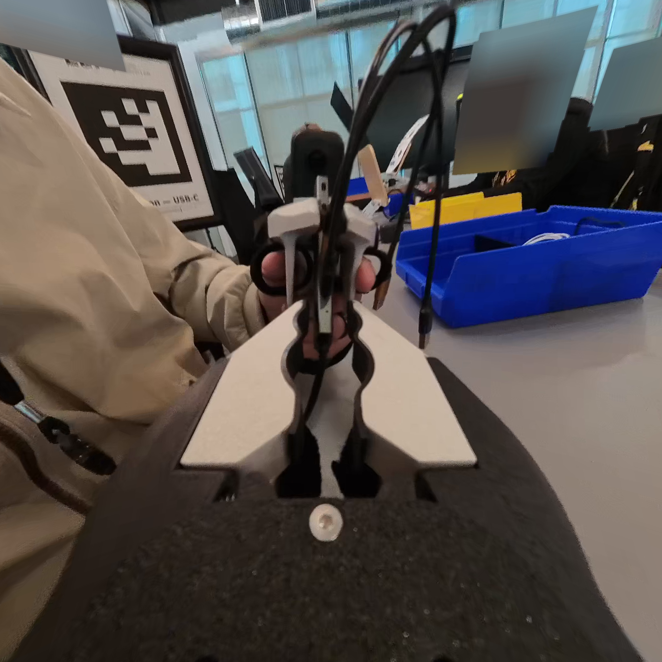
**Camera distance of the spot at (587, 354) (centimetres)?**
Close to 29.2 centimetres.

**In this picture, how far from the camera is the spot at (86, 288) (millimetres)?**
Approximately 240 millimetres.

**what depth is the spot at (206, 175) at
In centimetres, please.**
It's 59.1 centimetres away.

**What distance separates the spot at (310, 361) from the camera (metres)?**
The spot at (310, 361) sits about 0.247 metres away.

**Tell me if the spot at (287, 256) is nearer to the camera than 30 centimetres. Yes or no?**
Yes.

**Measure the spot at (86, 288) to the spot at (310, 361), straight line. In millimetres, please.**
Estimated: 203 millimetres.

